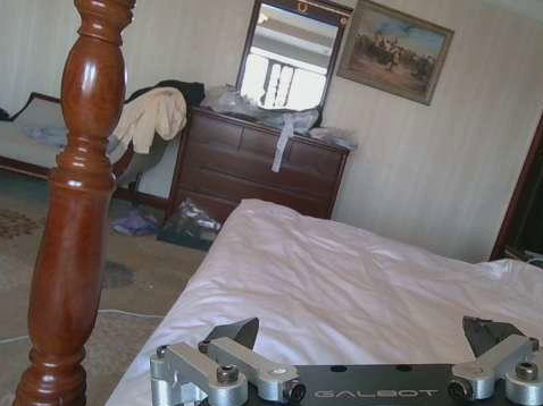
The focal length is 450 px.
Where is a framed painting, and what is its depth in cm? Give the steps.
Pixel: (395, 52)
Edges: (348, 36), (443, 67)
Size in pixels = sqrt((443 - 348)^2 + (67 - 36)^2) = 100 px
True size ≈ 81.7 cm
Distance = focal length * true size / size in pixels = 450 * 81.7 / 100 = 367.6 cm
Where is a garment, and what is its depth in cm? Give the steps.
Pixel: (158, 112)
Edges: (119, 139), (184, 100)
Size in pixels = sqrt((184 - 119)^2 + (139 - 100)^2) = 76 px
True size ≈ 47.6 cm
Distance = focal length * true size / size in pixels = 450 * 47.6 / 76 = 281.8 cm
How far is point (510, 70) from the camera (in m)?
3.737
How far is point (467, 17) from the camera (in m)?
3.602
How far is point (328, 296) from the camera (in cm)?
103.6
